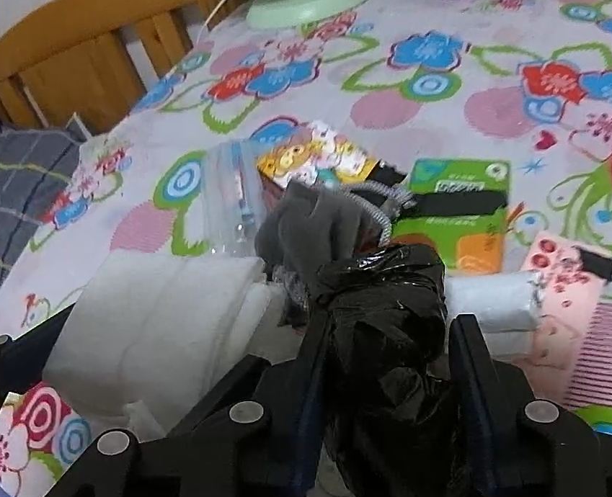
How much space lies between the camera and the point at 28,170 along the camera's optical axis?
32.34 inches

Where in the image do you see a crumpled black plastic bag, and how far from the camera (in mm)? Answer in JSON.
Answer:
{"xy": [389, 372], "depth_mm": 106}

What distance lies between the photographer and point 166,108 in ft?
1.415

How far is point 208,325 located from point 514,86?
282 mm

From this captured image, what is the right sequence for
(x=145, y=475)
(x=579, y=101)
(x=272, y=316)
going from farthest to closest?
(x=579, y=101) → (x=272, y=316) → (x=145, y=475)

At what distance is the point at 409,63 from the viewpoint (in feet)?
1.165

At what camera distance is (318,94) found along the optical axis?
358mm

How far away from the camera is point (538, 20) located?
0.358 metres

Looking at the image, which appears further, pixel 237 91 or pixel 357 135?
pixel 237 91

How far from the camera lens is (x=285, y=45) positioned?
455 mm

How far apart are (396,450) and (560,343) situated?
99 millimetres

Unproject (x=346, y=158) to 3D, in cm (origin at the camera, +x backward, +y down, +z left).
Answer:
(-25.1, -5.2, -2.3)

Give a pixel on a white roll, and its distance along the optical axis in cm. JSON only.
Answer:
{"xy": [494, 303], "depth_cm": 15.5}

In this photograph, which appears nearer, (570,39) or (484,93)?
(484,93)

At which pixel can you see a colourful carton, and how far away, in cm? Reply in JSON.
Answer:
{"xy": [317, 163], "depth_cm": 25.3}

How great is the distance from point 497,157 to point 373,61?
7.06 inches

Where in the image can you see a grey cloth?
[310, 227]

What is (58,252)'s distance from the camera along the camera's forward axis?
1.066 feet

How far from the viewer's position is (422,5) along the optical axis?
44.5 cm

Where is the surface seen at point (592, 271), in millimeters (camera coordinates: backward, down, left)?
(-172, 13, -130)
